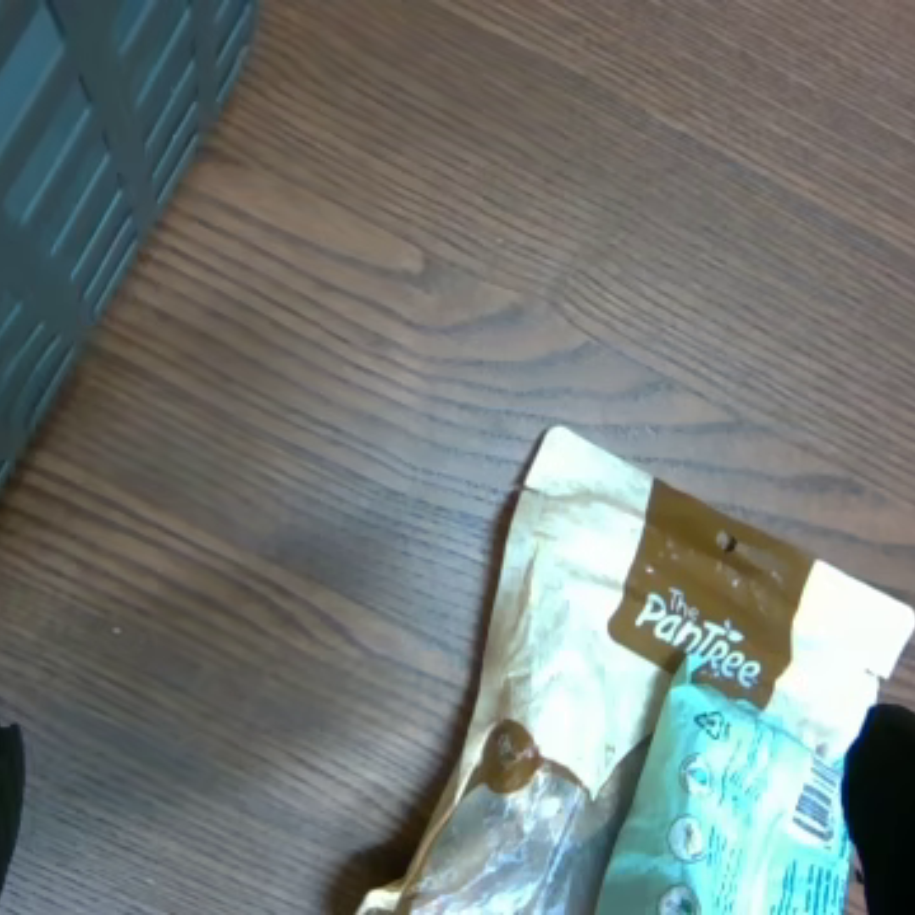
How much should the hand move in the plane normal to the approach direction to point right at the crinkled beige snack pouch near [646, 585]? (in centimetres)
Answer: right by 8.2, down by 9.0
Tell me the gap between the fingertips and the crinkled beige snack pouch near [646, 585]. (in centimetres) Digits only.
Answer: 20.3
